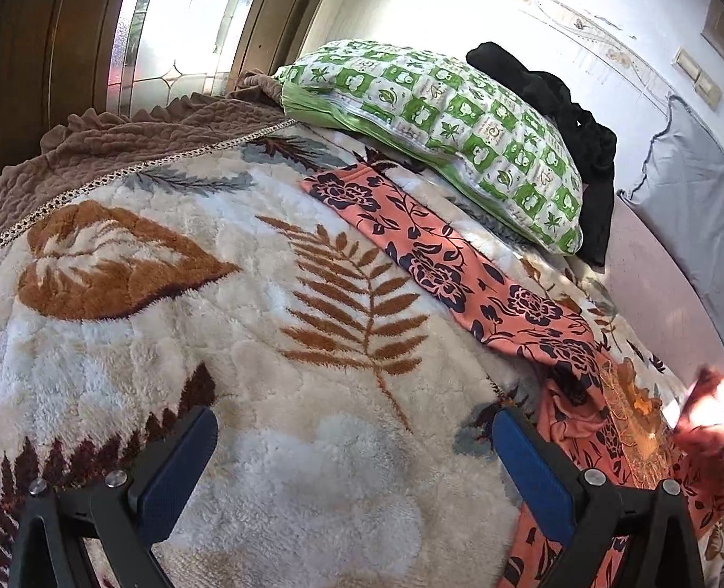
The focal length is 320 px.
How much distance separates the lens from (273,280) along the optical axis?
0.209 meters

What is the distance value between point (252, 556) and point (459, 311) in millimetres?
223

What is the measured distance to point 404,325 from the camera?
0.229 meters

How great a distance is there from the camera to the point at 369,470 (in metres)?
0.133

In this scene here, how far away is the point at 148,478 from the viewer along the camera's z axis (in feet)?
0.192

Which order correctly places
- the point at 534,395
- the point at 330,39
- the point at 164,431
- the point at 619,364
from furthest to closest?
1. the point at 330,39
2. the point at 619,364
3. the point at 534,395
4. the point at 164,431

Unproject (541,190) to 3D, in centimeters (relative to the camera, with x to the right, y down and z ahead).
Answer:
(24.1, -14.3, 37.4)

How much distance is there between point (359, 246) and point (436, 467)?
0.189m

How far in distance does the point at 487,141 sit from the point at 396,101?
12.6 centimetres

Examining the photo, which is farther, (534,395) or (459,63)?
(459,63)

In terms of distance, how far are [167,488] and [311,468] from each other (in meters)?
0.076

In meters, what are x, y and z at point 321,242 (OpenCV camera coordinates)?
(-0.033, -0.042, 0.261)

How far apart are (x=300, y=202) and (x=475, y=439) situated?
24.5cm

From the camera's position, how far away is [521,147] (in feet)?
1.190

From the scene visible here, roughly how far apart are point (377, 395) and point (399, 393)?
0.067ft

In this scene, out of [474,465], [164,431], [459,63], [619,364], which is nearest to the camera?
[164,431]

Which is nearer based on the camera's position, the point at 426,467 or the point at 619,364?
the point at 426,467

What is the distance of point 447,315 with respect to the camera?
257 mm

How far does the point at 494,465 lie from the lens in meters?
0.176

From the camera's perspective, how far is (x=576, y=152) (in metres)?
0.458

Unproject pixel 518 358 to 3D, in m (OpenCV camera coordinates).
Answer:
(0.143, 0.057, 0.266)

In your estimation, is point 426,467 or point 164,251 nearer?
point 426,467

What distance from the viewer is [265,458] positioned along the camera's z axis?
0.412ft
